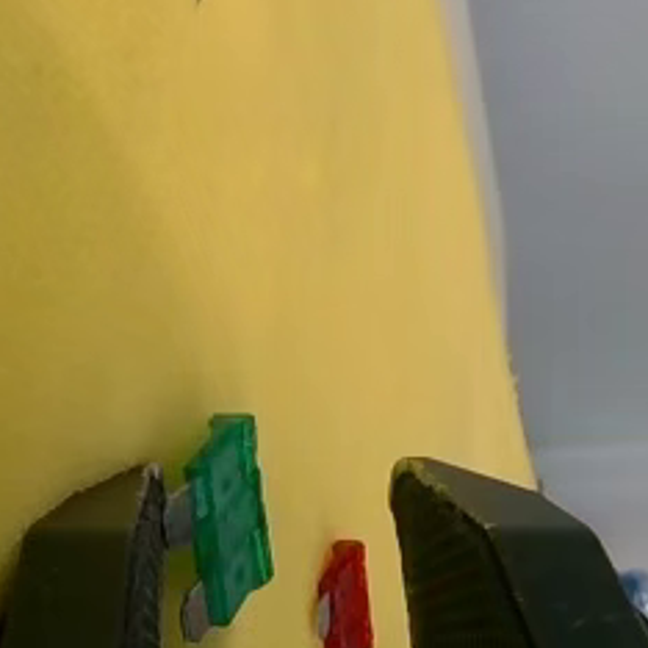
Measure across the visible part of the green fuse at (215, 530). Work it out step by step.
Actual span ≈ 1.9 cm
Endpoints: (205, 445), (228, 624)
Span in the image = sqrt((228 - 205)^2 + (624 - 445)^2) = 180 px
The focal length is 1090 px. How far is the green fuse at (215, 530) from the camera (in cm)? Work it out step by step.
Distance from the camera = focal length * actual span / span in the image = 1090 * 1.9 / 180 = 11.5 cm
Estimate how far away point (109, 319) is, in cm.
9.8
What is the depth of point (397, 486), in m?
0.11
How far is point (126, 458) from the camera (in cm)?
10.0
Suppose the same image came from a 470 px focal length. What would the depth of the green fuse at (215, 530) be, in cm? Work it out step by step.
Distance from the camera = focal length * actual span / span in the image = 470 * 1.9 / 180 = 5.0 cm
